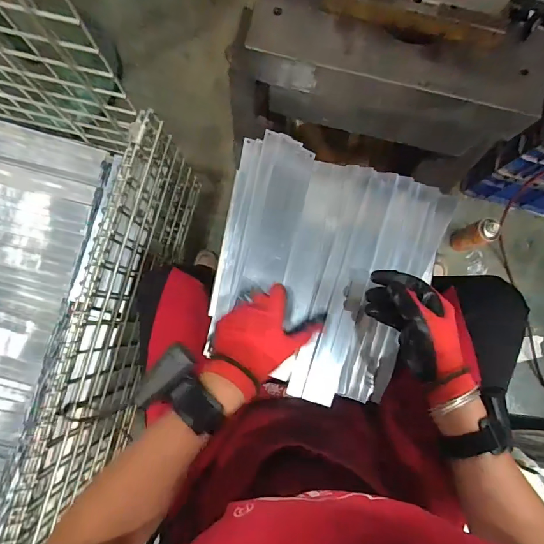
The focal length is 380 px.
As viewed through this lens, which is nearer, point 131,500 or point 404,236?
point 131,500

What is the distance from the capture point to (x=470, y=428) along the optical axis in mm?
377

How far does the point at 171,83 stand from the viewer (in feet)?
3.95

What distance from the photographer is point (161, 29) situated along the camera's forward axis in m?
1.26

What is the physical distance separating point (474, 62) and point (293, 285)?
1.170 ft

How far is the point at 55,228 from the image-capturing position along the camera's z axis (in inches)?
42.05

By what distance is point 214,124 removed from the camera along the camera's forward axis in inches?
44.49

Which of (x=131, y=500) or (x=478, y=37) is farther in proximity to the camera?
(x=478, y=37)

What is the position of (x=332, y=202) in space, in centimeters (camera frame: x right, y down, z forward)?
(9.2, -10.4, 58.2)

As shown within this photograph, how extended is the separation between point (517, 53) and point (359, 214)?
0.27m

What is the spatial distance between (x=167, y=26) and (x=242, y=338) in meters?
1.22

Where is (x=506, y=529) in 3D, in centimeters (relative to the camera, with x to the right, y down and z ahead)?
(22.7, 24.9, 35.1)

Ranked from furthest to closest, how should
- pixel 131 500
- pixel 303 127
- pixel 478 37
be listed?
pixel 303 127, pixel 478 37, pixel 131 500

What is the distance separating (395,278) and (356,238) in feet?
0.37

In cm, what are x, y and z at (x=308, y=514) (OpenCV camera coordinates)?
(2.5, 16.3, 25.0)

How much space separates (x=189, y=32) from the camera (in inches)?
48.70

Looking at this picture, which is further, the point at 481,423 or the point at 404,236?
the point at 404,236

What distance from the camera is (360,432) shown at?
48.7 centimetres

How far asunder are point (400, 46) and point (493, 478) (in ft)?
1.61

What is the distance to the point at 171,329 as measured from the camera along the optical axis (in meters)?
0.56

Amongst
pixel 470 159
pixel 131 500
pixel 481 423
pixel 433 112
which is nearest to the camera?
pixel 131 500

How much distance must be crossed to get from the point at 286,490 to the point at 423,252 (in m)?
0.37

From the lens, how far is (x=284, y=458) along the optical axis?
1.291 ft
